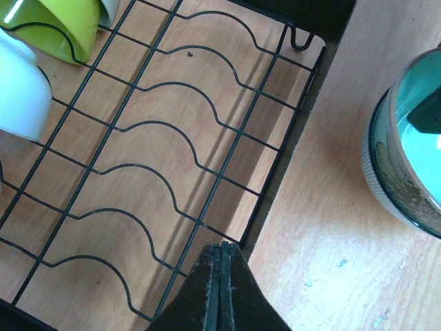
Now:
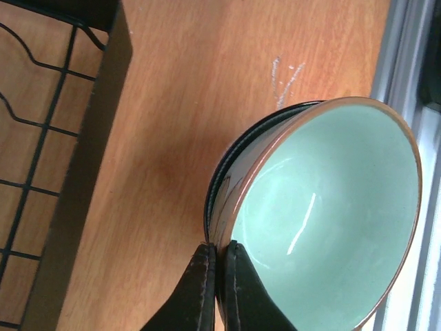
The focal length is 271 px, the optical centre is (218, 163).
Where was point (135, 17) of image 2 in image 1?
hidden
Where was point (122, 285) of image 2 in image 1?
[282, 234]
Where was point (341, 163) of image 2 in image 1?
out of view
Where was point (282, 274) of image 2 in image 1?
out of view
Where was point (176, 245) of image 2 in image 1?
[332, 211]
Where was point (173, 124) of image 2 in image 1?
[341, 111]
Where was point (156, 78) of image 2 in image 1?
[332, 73]
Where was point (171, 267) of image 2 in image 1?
[325, 229]
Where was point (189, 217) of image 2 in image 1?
[346, 190]
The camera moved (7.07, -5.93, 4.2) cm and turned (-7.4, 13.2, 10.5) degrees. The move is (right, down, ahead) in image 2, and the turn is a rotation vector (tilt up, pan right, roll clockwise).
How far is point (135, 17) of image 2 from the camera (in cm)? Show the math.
Match in image 1: hidden, so can't triangulate
Estimated depth ≈ 19.4 cm
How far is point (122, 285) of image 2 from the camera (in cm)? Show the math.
Match in image 1: (282, 234)
Lens distortion: small
With the camera's turn undone = (282, 234) rotated by (7.4, -13.2, -10.5) degrees = (226, 190)
Disparity in x = 226 - 122 = 104 px
Pixels from centre = 226 - 218 = 8 px
Depth = (focal length × move right - pixels from centre × move ahead) / disparity = (271 × 7.07 - 8 × 4.2) / 104 = (1915.97 - 33.6) / 104 = 1882.37 / 104 = 18.1 cm
